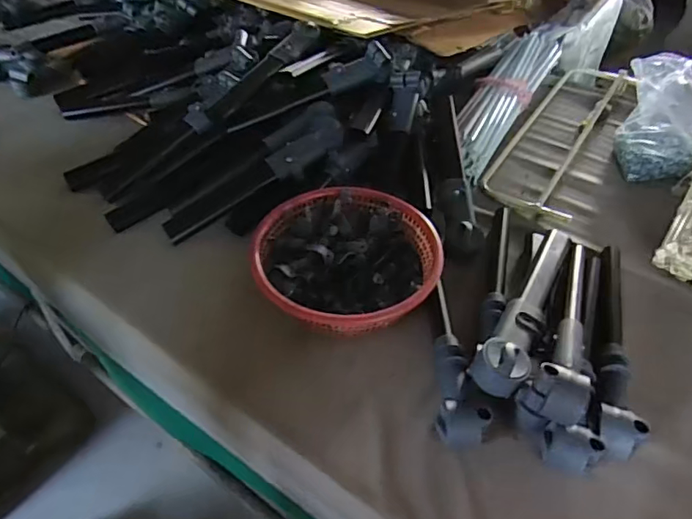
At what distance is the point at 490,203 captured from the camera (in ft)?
3.57

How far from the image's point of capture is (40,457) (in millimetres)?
1426

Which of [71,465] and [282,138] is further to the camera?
[71,465]

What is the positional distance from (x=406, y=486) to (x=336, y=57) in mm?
876

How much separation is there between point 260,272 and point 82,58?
1.09 metres

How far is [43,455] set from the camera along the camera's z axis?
1428mm

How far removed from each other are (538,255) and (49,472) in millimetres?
1403

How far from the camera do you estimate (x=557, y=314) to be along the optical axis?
2.727 feet

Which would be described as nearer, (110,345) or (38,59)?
(110,345)

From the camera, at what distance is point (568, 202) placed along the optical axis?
1086 mm

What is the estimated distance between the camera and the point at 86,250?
976 mm

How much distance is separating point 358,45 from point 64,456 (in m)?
1.35

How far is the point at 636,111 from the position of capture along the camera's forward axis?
115.5cm

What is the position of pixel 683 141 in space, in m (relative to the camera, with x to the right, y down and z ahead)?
(0.733, -0.257, 1.117)

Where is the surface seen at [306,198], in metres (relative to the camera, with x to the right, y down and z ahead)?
(-0.070, -0.109, 0.920)

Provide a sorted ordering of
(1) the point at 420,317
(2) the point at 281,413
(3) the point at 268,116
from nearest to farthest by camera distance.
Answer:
1. (2) the point at 281,413
2. (1) the point at 420,317
3. (3) the point at 268,116

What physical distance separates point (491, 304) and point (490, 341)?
11.0cm

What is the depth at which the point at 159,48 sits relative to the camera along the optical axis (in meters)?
1.45

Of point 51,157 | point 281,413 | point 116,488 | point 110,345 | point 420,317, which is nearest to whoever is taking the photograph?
point 281,413

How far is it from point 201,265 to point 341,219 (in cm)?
28.3

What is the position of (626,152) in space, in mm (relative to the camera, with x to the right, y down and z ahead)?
(626, -238, 1148)

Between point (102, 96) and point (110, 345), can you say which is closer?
point (110, 345)

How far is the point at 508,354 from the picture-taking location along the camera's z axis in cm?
66.9
